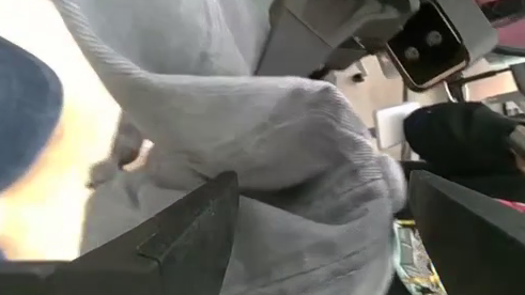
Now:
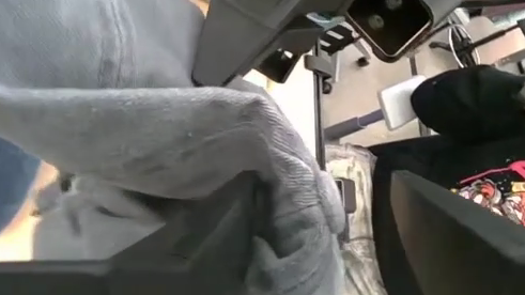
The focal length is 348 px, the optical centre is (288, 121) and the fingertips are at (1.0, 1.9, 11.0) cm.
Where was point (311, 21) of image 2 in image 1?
[357, 44]
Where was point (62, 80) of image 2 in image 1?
[166, 67]
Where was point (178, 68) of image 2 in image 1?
[246, 70]
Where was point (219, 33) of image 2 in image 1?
[286, 45]
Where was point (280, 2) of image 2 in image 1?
[342, 25]
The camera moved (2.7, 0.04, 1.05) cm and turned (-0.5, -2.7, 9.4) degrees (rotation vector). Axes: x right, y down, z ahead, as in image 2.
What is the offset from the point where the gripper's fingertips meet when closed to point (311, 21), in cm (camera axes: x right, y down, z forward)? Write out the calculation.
Match in image 1: (357, 44)
Lens distortion: small
Corrected for the turn = (357, 44) rotated by (0.5, 2.7, -9.4) degrees = (360, 28)
Shift in x = 360 - 311 = 49 px
Pixels from centre = 360 - 288 = 72 px
Depth = (focal length * move right - pixels from centre * move ahead) / shift = (348 * 2.7 - 72 * 1.05) / 49 = (939.6 - 75.6) / 49 = 864 / 49 = 17.6 cm
Right of the camera = (x - centre x) * depth / focal length = (311 - 288) * 17.6 / 348 = 1.2 cm
Down from the camera = (y - centre y) * depth / focal length = (21 - 121) * 17.6 / 348 = -5.1 cm
From the fingertips = (right, down, depth) - fingertips = (1.2, -5.1, 17.6) - (1.0, 1.9, 11.0) = (0.2, -7.0, 6.6) cm
If I closed now, would that point be between the fingertips? no
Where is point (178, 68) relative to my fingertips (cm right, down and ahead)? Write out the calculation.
Match in image 1: (246, 70)
Lens distortion: small
Corrected for the turn = (246, 70) rotated by (0.5, 2.7, -9.4) degrees = (254, 73)
Shift in x = 254 - 178 = 76 px
Pixels from centre = 254 - 288 = -34 px
Depth = (focal length * move right - pixels from centre * move ahead) / shift = (348 * 2.7 - (-34) * 1.05) / 76 = (939.6 - (-35.7)) / 76 = 975.3 / 76 = 12.8 cm
Right of the camera = (x - centre x) * depth / focal length = (178 - 288) * 12.8 / 348 = -4.0 cm
Down from the camera = (y - centre y) * depth / focal length = (68 - 121) * 12.8 / 348 = -1.9 cm
From the fingertips = (right, down, depth) - fingertips = (-4.0, -1.9, 12.8) - (1.0, 1.9, 11.0) = (-5.0, -3.8, 1.8) cm
If I closed now, would that point be between the fingertips? no
